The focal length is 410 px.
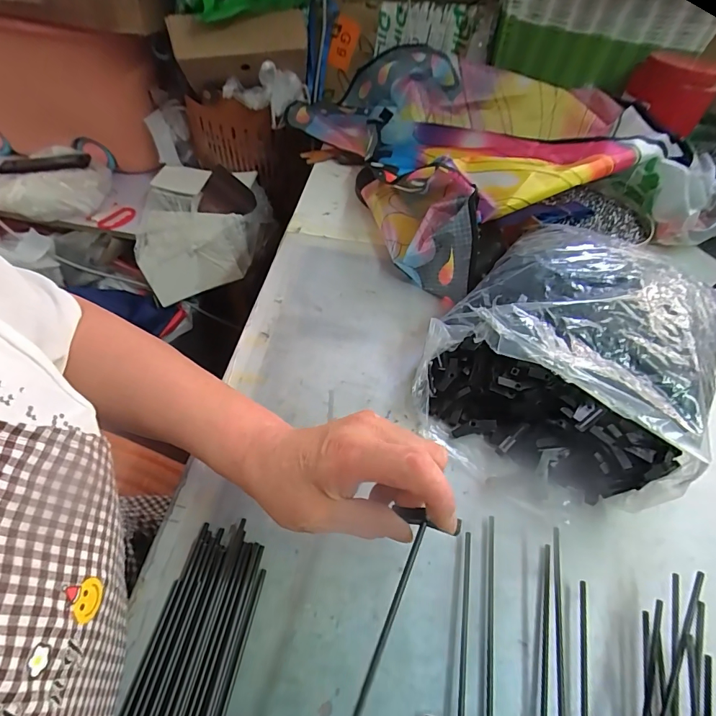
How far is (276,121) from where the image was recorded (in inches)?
30.62

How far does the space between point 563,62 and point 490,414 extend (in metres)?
0.705

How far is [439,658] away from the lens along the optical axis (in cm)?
27.8

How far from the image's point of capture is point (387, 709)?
0.839 ft

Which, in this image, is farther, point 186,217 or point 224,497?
point 186,217

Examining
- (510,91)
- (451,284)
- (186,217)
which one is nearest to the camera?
(451,284)

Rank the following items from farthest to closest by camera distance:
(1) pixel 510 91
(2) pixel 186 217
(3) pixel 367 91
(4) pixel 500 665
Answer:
(2) pixel 186 217 → (3) pixel 367 91 → (1) pixel 510 91 → (4) pixel 500 665

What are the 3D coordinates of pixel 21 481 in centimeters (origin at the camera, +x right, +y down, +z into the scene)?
(-14.5, 5.3, 17.6)

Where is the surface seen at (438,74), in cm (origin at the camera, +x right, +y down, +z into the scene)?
(13.4, -47.2, 68.2)

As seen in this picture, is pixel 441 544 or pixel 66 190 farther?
pixel 66 190

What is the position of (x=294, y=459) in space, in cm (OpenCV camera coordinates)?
(-3.6, 5.8, 23.3)

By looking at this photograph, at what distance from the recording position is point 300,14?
2.270 ft

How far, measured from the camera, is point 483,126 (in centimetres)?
68.8

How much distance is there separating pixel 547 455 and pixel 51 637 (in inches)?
14.05

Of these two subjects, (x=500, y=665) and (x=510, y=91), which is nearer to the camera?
(x=500, y=665)

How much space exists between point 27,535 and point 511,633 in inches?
11.84

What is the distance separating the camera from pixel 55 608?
170mm

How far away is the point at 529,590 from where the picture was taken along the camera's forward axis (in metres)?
0.307

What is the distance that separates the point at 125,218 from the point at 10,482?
84.3 centimetres

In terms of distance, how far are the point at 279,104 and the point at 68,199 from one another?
0.468 metres

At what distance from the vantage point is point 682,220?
0.575 metres

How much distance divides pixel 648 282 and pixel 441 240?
20.4cm

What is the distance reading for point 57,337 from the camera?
0.875ft
